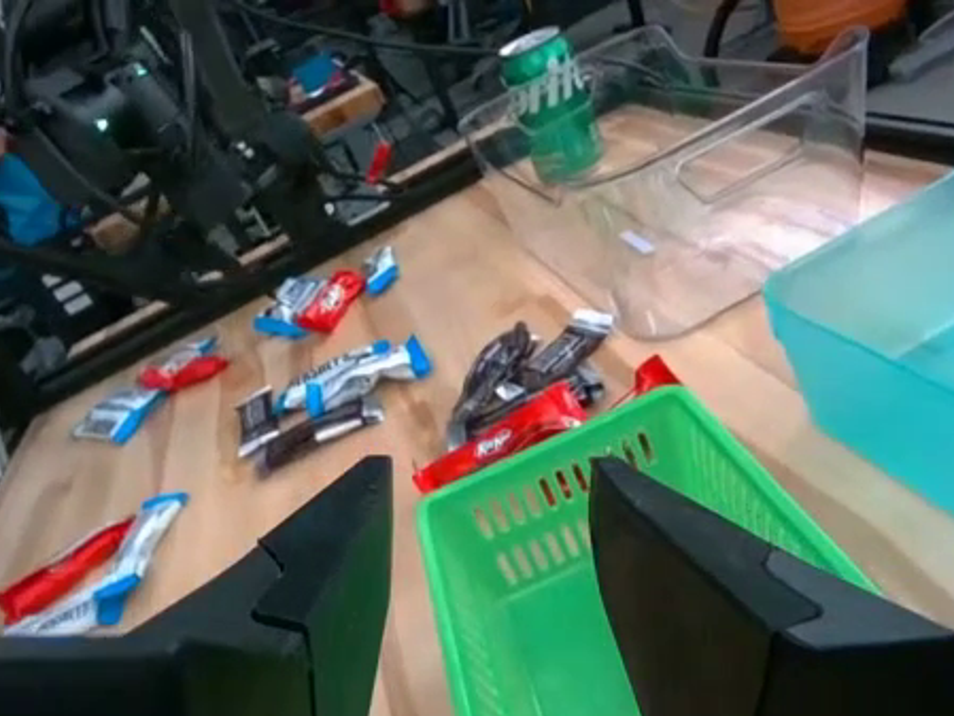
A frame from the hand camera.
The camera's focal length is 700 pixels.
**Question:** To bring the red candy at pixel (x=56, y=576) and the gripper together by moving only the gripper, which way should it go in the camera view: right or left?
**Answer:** Left

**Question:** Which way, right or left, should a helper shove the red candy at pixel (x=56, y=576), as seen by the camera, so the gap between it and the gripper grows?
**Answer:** Left

